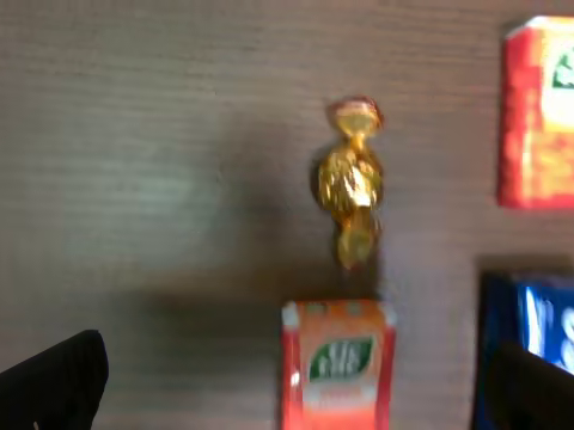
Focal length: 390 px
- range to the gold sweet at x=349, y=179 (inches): 5
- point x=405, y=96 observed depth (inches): 5
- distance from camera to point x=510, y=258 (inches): 6
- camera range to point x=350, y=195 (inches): 5
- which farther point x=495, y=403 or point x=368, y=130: point x=368, y=130
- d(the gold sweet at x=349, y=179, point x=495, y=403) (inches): 3
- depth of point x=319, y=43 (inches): 5
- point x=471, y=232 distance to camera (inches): 6
